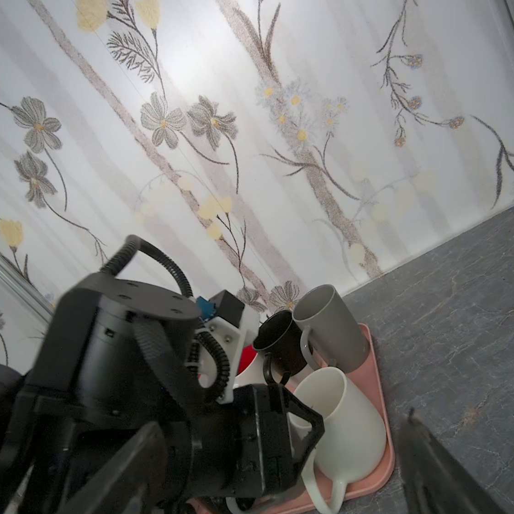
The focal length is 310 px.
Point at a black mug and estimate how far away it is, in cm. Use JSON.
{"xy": [278, 341], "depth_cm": 48.8}
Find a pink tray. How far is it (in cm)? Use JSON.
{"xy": [366, 375], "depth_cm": 46.1}
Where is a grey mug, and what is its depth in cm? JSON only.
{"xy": [326, 322], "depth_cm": 45.5}
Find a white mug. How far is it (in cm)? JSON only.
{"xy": [347, 453], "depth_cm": 32.9}
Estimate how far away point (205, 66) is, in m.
0.601
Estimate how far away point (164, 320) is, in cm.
16.2
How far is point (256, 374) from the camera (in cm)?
53.4
